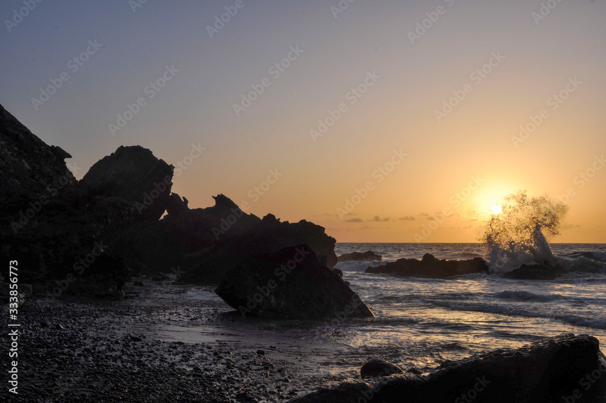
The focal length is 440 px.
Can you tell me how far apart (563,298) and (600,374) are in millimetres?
14923

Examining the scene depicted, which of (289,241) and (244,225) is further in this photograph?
(244,225)

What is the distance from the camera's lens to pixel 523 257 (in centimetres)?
3616

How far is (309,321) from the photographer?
12547 mm

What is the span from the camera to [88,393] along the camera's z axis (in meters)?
5.11

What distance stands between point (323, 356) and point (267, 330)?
9.94 feet

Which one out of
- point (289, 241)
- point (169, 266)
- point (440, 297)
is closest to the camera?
point (440, 297)

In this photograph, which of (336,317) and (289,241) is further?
(289,241)

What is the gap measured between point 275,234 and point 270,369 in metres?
20.1

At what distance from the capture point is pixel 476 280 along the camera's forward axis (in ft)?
103

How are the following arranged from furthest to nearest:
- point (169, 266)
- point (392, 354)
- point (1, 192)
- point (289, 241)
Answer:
1. point (169, 266)
2. point (289, 241)
3. point (1, 192)
4. point (392, 354)

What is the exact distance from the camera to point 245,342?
364 inches

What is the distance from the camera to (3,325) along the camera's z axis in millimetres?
7695

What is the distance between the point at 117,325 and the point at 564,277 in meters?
31.0

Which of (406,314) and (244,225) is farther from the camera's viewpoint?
(244,225)

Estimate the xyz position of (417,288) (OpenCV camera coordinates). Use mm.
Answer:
(6659, 5043, 25438)

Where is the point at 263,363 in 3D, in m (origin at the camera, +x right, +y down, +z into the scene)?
(-0.66, 2.72, 7.38)

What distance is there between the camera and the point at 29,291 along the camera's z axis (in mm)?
11977

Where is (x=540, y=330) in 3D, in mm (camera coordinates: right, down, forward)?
(6401, 3465, 11805)

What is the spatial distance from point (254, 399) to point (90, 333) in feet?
14.4

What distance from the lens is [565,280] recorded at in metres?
29.0

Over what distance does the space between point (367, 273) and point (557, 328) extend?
28797 mm

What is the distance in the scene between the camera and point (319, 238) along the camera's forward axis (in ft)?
125
